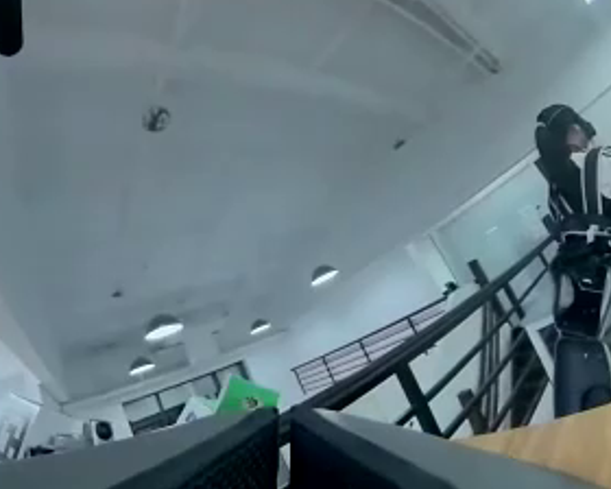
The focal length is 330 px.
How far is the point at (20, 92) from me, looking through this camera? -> About 1845 millimeters.
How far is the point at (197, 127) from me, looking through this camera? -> About 3101 millimeters.
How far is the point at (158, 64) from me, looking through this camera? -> About 2314 millimeters.
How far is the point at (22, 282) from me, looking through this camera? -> About 3626 millimeters.
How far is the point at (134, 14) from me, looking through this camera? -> About 1865 millimeters.
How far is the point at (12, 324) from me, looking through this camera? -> About 1960 millimeters.
